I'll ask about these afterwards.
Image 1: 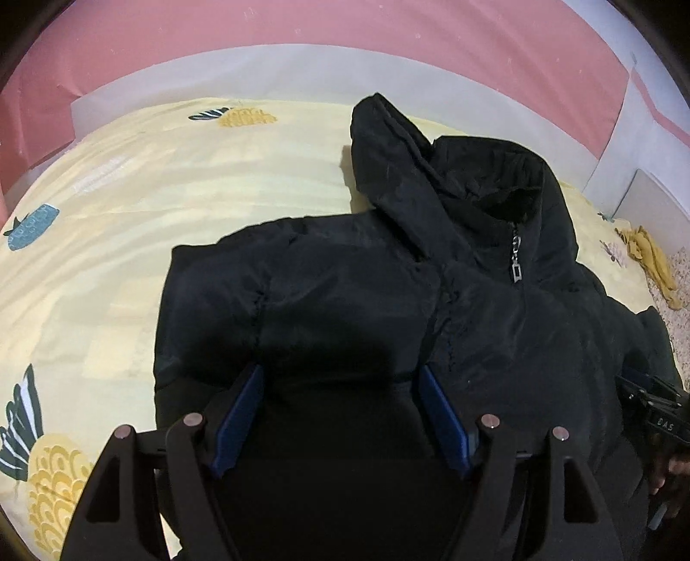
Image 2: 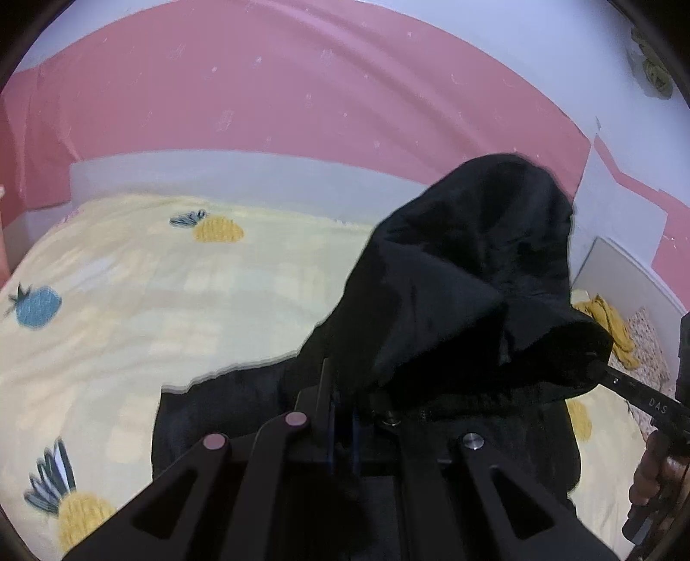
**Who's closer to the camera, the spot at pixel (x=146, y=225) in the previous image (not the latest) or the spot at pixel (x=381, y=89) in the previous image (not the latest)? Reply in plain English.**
Of the spot at pixel (x=146, y=225) in the previous image (not the latest) and the spot at pixel (x=381, y=89) in the previous image (not the latest), the one in front from the camera's view is the spot at pixel (x=146, y=225) in the previous image (not the latest).

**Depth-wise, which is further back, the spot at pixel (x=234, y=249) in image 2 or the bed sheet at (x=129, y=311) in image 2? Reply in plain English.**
Depth comparison of the spot at pixel (x=234, y=249) in image 2 and the bed sheet at (x=129, y=311) in image 2: the farther is the spot at pixel (x=234, y=249) in image 2.

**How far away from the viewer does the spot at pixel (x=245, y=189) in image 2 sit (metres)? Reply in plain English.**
From the lens, the spot at pixel (x=245, y=189) in image 2 is about 0.584 metres away.

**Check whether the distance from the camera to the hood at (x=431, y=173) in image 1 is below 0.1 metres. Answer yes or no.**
no

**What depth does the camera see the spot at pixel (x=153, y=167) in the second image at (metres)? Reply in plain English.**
Looking through the camera, the spot at pixel (x=153, y=167) in the second image is about 0.496 metres away.

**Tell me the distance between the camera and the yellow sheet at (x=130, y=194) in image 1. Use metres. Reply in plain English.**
The yellow sheet at (x=130, y=194) in image 1 is at a depth of 0.230 metres.

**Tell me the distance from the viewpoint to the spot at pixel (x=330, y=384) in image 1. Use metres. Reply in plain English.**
Measured from the camera, the spot at pixel (x=330, y=384) in image 1 is 0.116 metres away.

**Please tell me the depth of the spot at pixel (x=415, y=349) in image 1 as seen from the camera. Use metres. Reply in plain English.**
The camera sees the spot at pixel (x=415, y=349) in image 1 at a depth of 0.125 metres.

